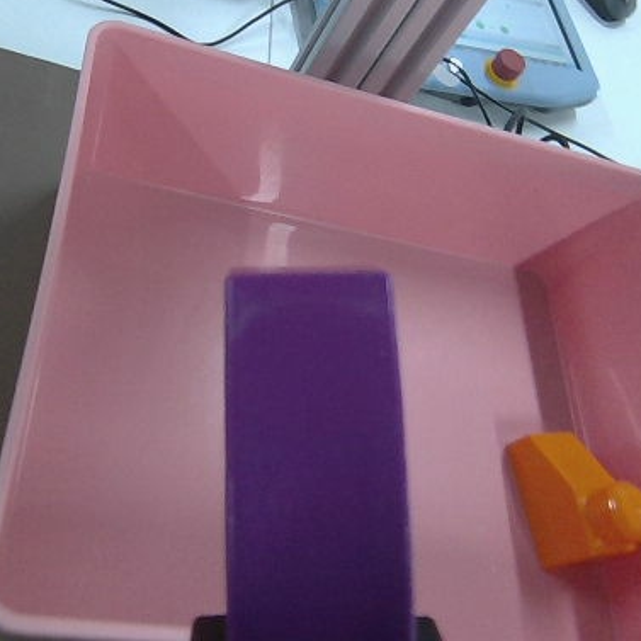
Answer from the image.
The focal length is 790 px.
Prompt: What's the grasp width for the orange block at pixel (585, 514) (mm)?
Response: ~55 millimeters

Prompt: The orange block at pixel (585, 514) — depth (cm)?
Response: ~38.0 centimeters

